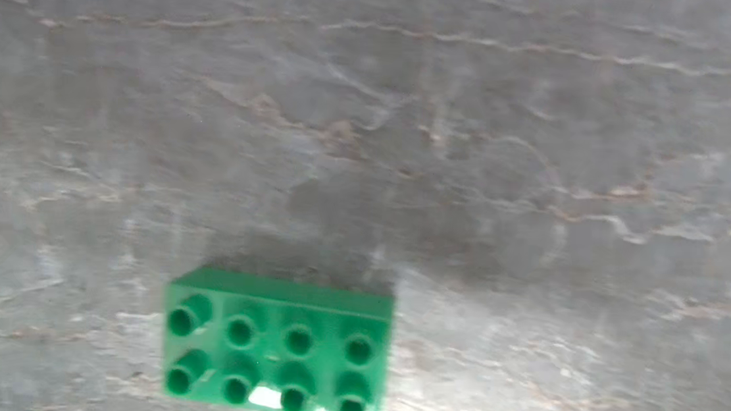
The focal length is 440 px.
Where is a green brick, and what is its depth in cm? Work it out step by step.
Position in the image: (272, 345)
Edges: (166, 328), (386, 365)
Size in pixels = √((386 - 166)² + (365 - 328)²) = 223 px
Real size ≈ 6.0 cm
Depth = focal length × real size / size in pixels = 440 × 6.0 / 223 = 11.8 cm
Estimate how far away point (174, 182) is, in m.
0.13
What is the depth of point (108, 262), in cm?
14.0
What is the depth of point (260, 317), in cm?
12.0
